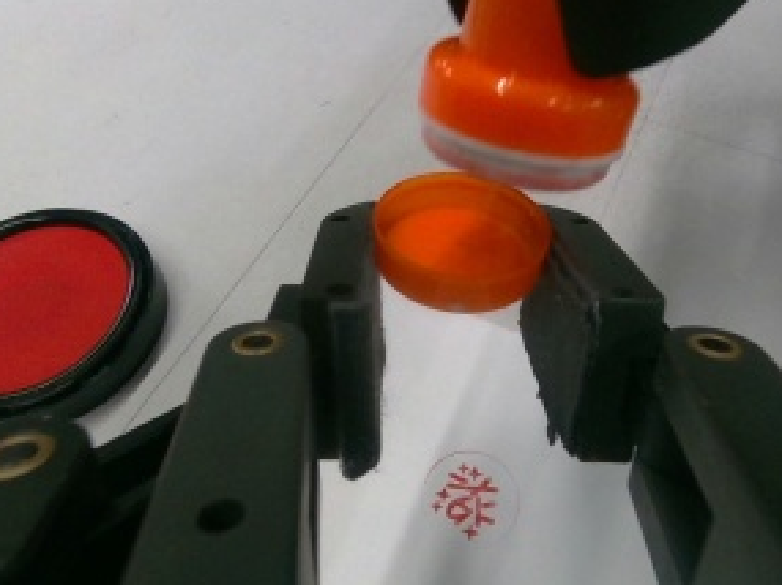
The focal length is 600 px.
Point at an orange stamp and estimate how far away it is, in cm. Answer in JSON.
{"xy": [529, 94], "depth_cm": 6.5}
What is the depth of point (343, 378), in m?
0.074
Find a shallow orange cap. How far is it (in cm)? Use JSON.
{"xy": [463, 239], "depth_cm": 8.4}
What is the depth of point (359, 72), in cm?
23.4
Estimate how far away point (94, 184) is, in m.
0.205
